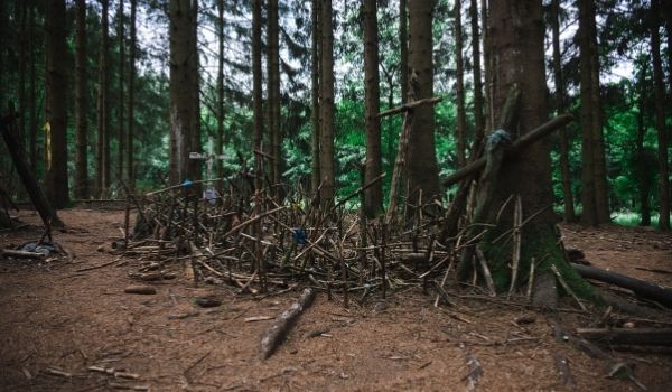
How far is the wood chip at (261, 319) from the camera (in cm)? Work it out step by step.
Endpoints: (244, 320), (273, 317)
True size ≈ 20.4 cm
Size in the image = √((273 − 244)² + (320 − 317)²) = 29 px
Focal length ≈ 410 px
Depth = focal length × true size / size in the image = 410 × 20.4 / 29 = 288.4 cm
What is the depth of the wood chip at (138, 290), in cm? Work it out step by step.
Endpoints: (123, 290), (156, 290)
True size ≈ 26.6 cm
Size in the image = 156 − 123 = 33 px
Depth = focal length × true size / size in the image = 410 × 26.6 / 33 = 330.5 cm
